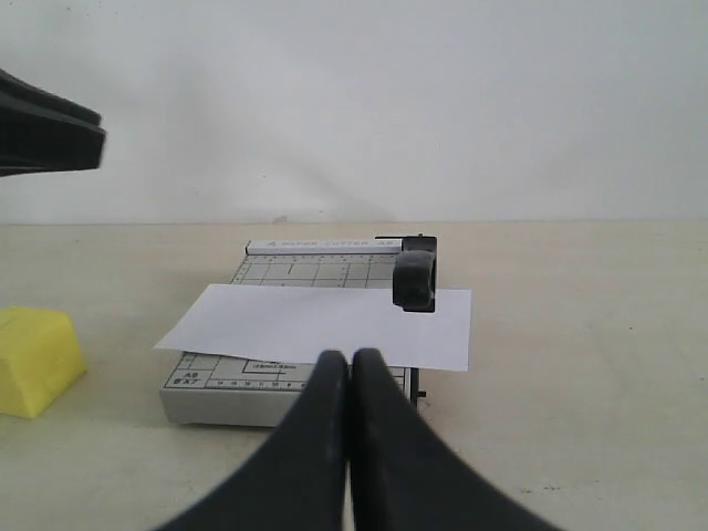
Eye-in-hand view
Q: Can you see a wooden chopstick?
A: No
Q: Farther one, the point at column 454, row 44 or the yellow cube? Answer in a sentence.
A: Comparing the point at column 454, row 44 with the yellow cube, the object at greater depth is the point at column 454, row 44.
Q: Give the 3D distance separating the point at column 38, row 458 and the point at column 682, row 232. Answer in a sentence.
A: The distance of the point at column 38, row 458 from the point at column 682, row 232 is about 26.1 inches.
